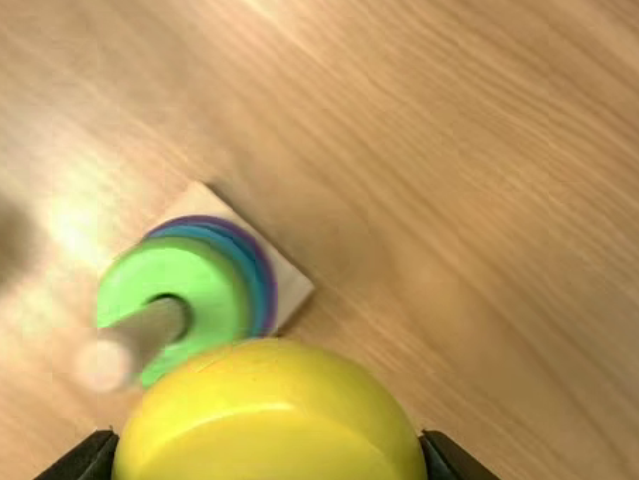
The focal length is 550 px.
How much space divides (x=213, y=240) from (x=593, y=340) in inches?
8.90

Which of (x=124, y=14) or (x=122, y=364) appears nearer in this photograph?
(x=122, y=364)

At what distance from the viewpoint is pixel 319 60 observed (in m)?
0.303

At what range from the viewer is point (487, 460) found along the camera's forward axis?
12.33 inches

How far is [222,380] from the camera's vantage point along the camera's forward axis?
78mm

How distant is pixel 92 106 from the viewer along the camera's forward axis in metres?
0.293

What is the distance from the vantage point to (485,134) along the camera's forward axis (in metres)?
0.310

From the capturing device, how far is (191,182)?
0.977ft

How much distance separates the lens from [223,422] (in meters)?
0.073

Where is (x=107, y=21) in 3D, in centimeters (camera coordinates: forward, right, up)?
(29.3, -11.6, 11.9)

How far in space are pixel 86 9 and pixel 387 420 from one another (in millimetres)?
295

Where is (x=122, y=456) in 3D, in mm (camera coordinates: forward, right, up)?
(79, -30, -33)

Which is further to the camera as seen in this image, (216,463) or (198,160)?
(198,160)

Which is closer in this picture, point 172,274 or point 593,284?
point 172,274

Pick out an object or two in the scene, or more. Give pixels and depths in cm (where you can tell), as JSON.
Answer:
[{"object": "yellow ring", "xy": [271, 400]}, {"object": "wooden peg", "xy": [133, 343], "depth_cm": 12.4}, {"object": "green ring", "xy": [196, 277]}]

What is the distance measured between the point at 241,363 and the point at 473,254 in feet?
0.817

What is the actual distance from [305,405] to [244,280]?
0.132 m

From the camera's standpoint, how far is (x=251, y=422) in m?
0.073
